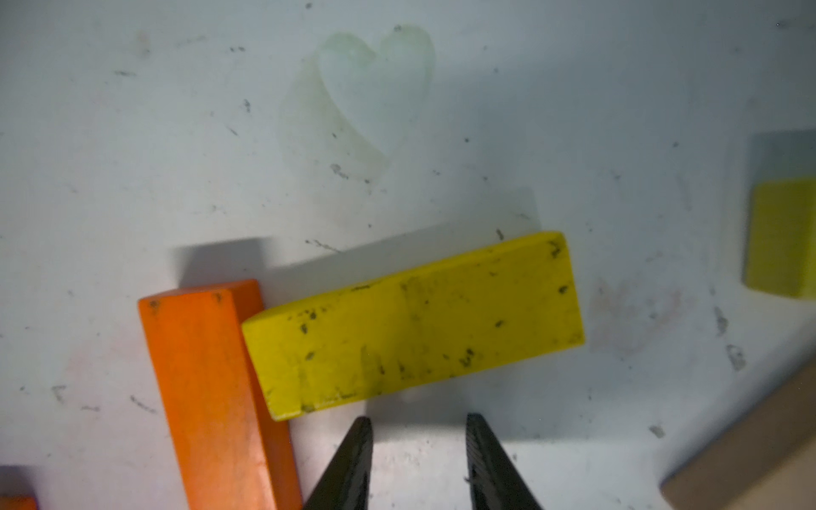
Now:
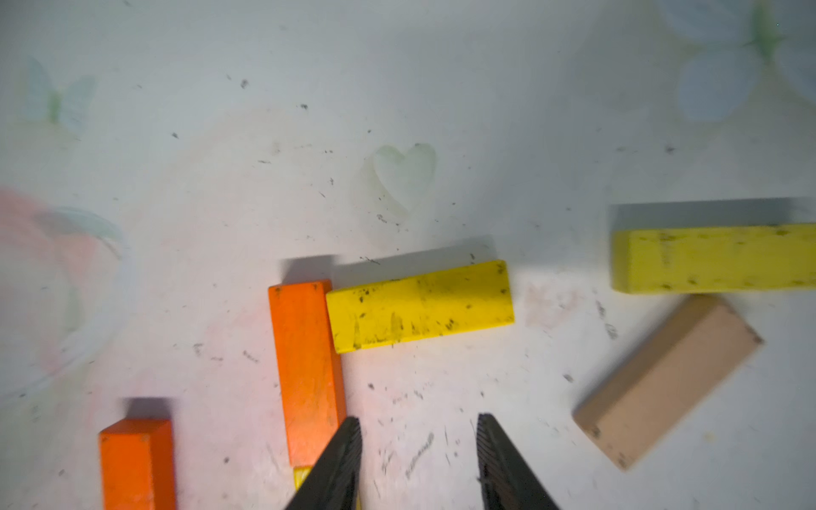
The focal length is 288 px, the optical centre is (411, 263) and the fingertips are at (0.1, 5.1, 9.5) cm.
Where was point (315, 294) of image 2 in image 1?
[221, 312]
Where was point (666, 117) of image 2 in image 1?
out of view
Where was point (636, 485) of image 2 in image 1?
out of view
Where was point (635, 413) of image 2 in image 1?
out of view
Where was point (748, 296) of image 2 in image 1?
out of view
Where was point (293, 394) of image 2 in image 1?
[198, 475]
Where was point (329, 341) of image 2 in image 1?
[254, 395]
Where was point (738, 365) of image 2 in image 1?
out of view
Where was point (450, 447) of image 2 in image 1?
out of view
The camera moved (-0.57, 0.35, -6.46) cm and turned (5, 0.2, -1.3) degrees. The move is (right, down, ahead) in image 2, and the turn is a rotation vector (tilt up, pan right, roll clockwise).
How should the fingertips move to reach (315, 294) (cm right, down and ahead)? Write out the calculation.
In image 1: (221, 312)
Lens distortion: small
Corrected for the turn = (221, 312) rotated by (-5, -0.2, 1.3) degrees = (215, 334)
Shift in x = 215 − 315 = -100 px
Pixels from centre = 215 − 411 = -196 px
Depth = (focal length × move right − pixels from centre × move ahead) ÷ shift = (288 × (-0.57) − (-196) × (-6.46)) ÷ (-100) = (-164.16 − 1266.16) ÷ (-100) = -1430.32 ÷ (-100) = 14.3 cm
Right of the camera = (x − centre x) × depth ÷ focal length = (315 − 411) × 14.3 ÷ 288 = -4.8 cm
Down from the camera = (y − centre y) × depth ÷ focal length = (294 − 263) × 14.3 ÷ 288 = 1.5 cm
From the fingertips = (right, down, depth) − fingertips = (-4.8, 1.5, 14.3) − (0.1, 5.1, 9.5) = (-4.9, -3.6, 4.8) cm
Between the fingers? no
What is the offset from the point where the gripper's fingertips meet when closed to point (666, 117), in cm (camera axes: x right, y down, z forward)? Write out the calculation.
In image 1: out of view, so can't triangulate
Depth by eye ≈ 14.4 cm
Right of the camera ≈ 12.8 cm
Down from the camera ≈ -6.9 cm
From the fingertips = (right, down, depth) − fingertips = (12.8, -6.9, 14.4) − (0.1, 5.1, 9.5) = (12.7, -12.0, 4.9) cm
Between the fingers? no
